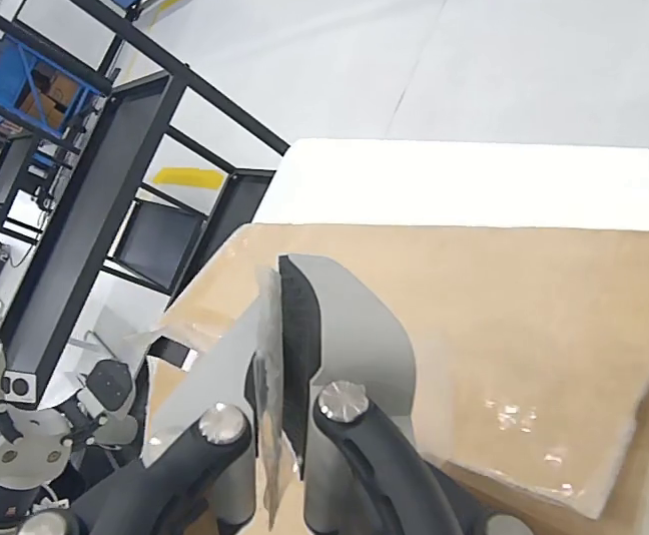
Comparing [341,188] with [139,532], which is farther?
[341,188]

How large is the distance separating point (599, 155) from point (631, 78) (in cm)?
82.4

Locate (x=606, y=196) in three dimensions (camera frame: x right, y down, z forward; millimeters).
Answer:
(211, -51, 370)

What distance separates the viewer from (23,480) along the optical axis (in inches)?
14.75

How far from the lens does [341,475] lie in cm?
8.2

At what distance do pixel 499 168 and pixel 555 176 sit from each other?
5.4 centimetres

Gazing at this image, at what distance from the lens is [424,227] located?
0.272m

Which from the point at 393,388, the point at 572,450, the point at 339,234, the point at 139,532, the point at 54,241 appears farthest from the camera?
the point at 54,241

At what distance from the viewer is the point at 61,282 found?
76.6 centimetres

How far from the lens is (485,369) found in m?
0.211

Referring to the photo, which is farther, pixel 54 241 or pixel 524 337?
pixel 54 241

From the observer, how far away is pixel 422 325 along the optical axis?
0.242m

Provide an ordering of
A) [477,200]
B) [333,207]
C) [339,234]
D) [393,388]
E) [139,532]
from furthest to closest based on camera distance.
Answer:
[333,207], [477,200], [339,234], [393,388], [139,532]

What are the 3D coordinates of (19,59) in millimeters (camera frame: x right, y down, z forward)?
(-2046, -1369, 3039)

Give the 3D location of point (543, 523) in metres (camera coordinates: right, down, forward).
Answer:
(0.079, 0.094, 0.179)

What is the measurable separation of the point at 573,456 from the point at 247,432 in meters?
0.141

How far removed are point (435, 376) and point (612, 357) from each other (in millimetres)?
72

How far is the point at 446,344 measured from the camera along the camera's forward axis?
0.749 feet

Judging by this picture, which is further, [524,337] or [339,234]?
[339,234]

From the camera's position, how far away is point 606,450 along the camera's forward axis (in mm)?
167

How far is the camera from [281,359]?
10.7 centimetres

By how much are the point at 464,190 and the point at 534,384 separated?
0.978 feet
